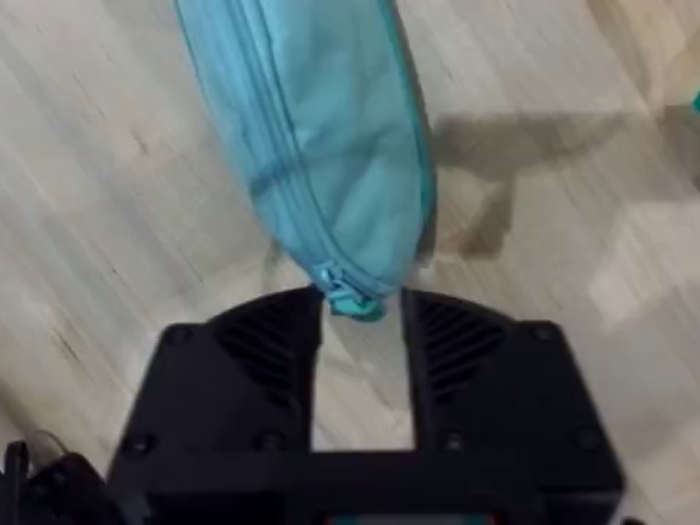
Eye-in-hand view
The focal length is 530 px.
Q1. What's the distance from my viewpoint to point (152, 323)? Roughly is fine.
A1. about 313 millimetres

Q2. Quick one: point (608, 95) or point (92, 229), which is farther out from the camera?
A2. point (92, 229)

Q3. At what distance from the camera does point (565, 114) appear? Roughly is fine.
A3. about 235 millimetres

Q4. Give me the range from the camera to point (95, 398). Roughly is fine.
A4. about 337 millimetres

